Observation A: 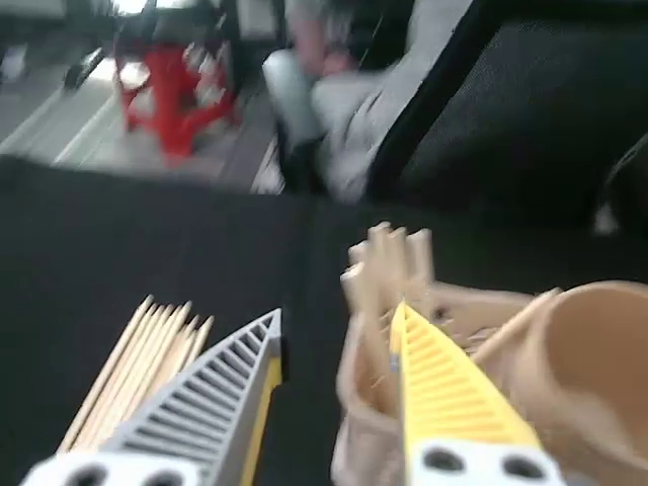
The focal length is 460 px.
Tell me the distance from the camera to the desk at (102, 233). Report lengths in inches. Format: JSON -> {"answer_in": 17.5}
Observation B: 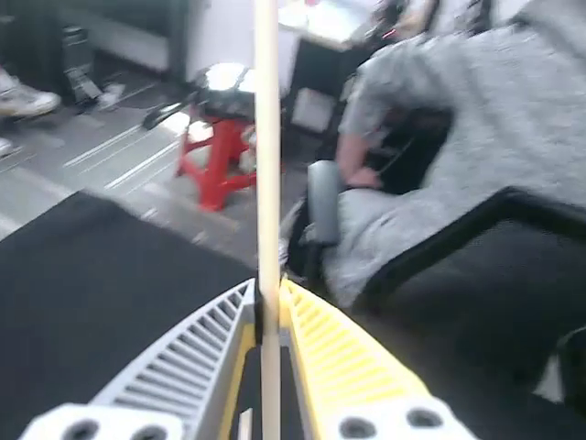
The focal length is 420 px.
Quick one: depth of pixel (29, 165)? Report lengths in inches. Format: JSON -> {"answer_in": 69.1}
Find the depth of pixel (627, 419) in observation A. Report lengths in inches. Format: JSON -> {"answer_in": 7.9}
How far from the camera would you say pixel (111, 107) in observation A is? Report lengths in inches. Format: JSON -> {"answer_in": 67.8}
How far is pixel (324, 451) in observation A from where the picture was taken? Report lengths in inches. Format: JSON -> {"answer_in": 12.6}
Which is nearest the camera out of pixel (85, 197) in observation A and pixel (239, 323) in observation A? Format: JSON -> {"answer": "pixel (239, 323) in observation A"}
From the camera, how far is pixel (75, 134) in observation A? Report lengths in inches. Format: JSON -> {"answer_in": 63.8}
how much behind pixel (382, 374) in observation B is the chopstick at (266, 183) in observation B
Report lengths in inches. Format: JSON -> {"answer_in": 1.4}
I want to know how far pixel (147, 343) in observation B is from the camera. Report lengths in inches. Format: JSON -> {"answer_in": 18.2}
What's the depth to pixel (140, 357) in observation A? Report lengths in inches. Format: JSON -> {"answer_in": 14.2}
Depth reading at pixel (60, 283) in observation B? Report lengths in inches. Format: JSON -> {"answer_in": 19.6}
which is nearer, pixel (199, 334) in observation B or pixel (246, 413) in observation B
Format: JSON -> {"answer": "pixel (199, 334) in observation B"}
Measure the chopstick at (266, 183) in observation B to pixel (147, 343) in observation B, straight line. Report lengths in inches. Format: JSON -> {"answer_in": 15.7}
